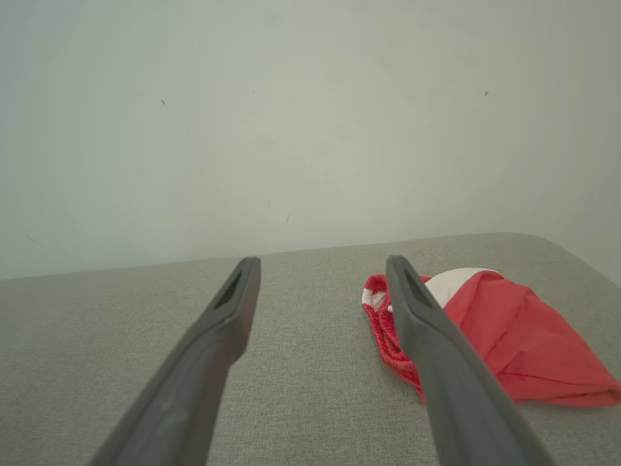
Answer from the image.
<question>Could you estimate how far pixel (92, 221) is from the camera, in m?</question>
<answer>The depth of pixel (92, 221) is 0.658 m.</answer>
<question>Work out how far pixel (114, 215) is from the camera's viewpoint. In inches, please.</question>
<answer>The z-distance from the camera to pixel (114, 215) is 25.6 in.</answer>
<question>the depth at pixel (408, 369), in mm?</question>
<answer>From the lens, pixel (408, 369) is about 222 mm away.</answer>
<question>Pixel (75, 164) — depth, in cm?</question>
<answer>Pixel (75, 164) is at a depth of 61.2 cm.</answer>
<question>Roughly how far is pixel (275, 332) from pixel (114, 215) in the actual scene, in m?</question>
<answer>A straight line from pixel (275, 332) to pixel (114, 215) would be 0.504 m long.</answer>
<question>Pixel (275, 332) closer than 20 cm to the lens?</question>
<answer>no</answer>
